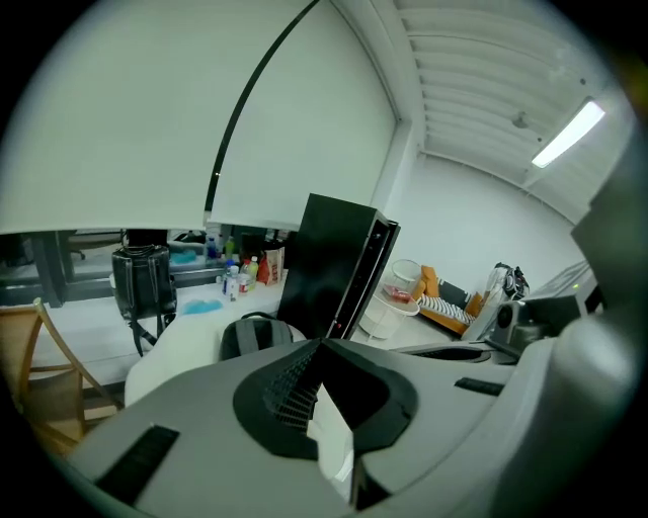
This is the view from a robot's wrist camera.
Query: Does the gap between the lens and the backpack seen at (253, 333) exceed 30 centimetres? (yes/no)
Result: yes
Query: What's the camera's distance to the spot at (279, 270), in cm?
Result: 105.2 centimetres
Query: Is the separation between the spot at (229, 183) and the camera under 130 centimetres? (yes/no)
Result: yes
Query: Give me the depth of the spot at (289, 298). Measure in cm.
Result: 84.6 centimetres
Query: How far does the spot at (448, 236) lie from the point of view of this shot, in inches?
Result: 87.3 inches
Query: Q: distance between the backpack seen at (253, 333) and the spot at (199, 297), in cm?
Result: 42.8 centimetres
